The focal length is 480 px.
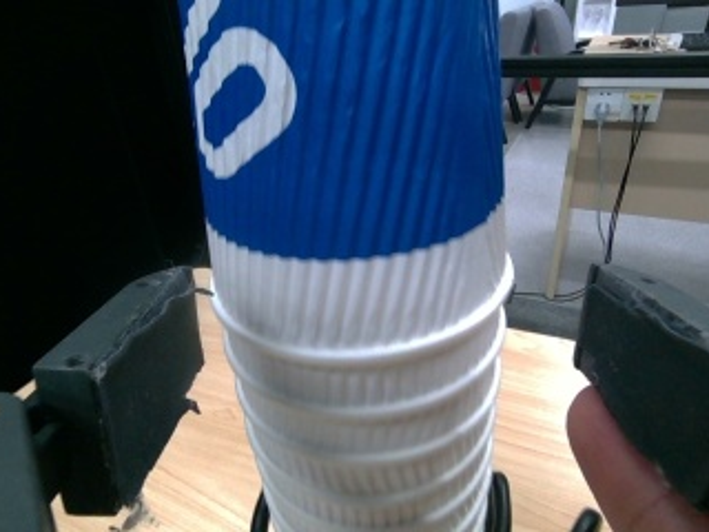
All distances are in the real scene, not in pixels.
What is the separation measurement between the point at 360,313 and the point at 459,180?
0.106ft

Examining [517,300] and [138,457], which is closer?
[138,457]

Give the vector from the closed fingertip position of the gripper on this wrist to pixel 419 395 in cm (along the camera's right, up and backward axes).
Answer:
(0.7, -2.2, 0.6)

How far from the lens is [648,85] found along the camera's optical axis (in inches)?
47.01

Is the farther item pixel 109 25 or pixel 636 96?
pixel 636 96

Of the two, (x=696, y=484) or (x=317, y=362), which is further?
(x=317, y=362)

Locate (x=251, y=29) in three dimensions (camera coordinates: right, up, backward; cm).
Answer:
(-1.7, 4.0, -8.1)

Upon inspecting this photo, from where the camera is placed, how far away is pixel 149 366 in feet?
0.25

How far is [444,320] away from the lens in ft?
0.33

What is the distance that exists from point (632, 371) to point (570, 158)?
1.43 meters

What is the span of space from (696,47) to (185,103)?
1255mm

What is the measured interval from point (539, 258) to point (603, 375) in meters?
1.85

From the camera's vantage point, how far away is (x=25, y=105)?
0.98m

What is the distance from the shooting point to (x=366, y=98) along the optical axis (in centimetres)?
8.1

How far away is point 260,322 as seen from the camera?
0.338 feet

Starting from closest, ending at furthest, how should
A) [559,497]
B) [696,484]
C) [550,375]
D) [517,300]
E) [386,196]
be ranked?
[696,484] → [386,196] → [559,497] → [550,375] → [517,300]

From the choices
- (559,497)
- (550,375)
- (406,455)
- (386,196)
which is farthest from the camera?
(550,375)

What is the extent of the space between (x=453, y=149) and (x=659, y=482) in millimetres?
64

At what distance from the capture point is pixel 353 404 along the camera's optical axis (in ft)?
0.34

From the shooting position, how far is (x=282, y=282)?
0.317 ft

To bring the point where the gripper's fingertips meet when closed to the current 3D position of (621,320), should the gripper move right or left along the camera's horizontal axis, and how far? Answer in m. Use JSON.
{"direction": "right", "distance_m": 0.038}

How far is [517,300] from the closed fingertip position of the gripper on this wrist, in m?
1.59

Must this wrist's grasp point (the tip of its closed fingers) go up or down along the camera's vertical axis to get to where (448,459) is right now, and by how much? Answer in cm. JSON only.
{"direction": "down", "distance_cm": 4.3}

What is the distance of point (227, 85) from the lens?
0.09 m

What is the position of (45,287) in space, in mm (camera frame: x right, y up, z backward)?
(-706, -48, -1084)

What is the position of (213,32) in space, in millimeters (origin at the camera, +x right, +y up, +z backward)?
(-25, 42, -86)

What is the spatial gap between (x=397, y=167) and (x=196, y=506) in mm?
320
